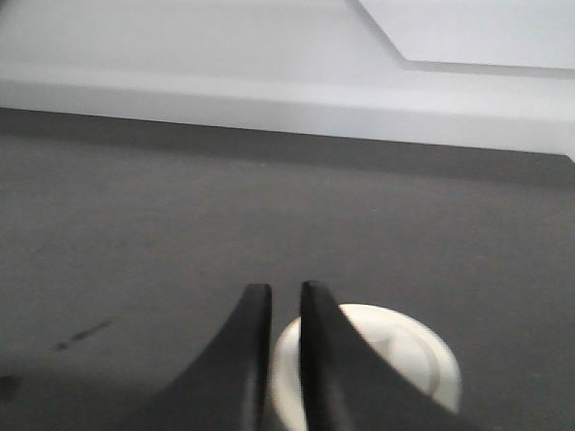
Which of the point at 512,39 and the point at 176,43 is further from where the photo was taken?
the point at 176,43

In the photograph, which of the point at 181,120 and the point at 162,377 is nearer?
the point at 162,377

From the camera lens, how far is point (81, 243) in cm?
45.5

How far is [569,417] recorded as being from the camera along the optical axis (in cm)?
29.7

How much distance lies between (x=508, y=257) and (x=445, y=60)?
12.89 inches

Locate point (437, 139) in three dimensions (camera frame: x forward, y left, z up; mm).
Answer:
(731, -231, 117)

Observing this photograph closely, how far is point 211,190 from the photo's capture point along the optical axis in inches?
22.26

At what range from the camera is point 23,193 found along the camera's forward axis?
545mm

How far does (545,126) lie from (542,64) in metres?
0.099

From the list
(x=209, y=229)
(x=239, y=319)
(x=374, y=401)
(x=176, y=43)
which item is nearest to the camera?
(x=374, y=401)

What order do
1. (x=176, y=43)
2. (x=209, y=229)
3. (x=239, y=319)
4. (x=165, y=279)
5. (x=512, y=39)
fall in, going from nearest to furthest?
(x=239, y=319)
(x=165, y=279)
(x=209, y=229)
(x=512, y=39)
(x=176, y=43)

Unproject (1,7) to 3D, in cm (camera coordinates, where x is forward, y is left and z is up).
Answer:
(75.7, 45.8, 33.4)

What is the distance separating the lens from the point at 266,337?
3.96 inches

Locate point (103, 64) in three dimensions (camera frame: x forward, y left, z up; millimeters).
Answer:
(772, 298, 246)

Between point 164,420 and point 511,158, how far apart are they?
2.342ft

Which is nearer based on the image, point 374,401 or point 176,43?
point 374,401

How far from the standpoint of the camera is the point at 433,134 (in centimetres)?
72.8

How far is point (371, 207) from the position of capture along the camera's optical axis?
21.22 inches

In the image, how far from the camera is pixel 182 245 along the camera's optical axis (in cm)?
45.7

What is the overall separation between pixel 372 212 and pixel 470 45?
0.297 metres

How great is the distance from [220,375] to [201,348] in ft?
0.897

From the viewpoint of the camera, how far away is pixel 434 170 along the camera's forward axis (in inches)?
25.20

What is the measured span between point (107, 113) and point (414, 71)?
0.507m
